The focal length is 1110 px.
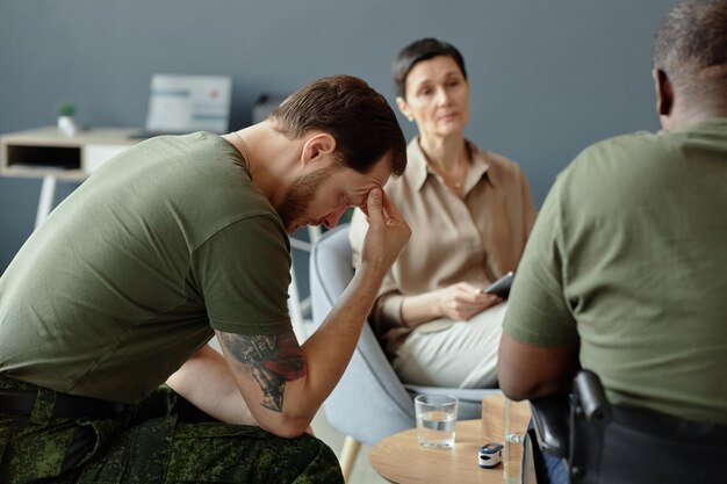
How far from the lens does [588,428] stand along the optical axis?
1.34 metres

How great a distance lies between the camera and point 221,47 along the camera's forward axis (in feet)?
14.2

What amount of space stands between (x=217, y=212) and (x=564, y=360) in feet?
1.75

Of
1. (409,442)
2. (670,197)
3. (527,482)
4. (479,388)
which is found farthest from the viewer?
(479,388)

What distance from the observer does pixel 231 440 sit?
1.73 meters

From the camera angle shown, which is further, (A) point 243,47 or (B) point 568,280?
(A) point 243,47

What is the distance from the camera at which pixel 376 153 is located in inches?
70.4

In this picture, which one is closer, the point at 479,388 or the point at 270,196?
the point at 270,196

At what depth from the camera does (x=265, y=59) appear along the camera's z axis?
169 inches

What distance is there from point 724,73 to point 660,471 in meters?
0.49

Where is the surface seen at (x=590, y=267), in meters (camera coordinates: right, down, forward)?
(0.27, 0.03, 1.33)

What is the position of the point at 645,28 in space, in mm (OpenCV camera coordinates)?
(1002, -760, 3963)

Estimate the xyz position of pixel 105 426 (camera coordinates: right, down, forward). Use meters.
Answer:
(-0.39, 0.28, 1.68)

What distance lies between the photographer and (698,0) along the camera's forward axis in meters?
1.40

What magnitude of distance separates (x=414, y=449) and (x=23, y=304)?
777 millimetres

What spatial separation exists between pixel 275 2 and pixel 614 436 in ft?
10.5

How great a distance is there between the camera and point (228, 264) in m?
1.60

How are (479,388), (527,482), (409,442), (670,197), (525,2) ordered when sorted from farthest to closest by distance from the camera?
(525,2)
(479,388)
(409,442)
(527,482)
(670,197)

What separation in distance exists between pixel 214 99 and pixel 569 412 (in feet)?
9.53

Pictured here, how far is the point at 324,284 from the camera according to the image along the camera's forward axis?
105 inches

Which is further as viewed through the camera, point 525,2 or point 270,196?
point 525,2

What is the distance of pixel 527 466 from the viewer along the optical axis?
1633mm

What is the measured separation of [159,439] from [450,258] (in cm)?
125
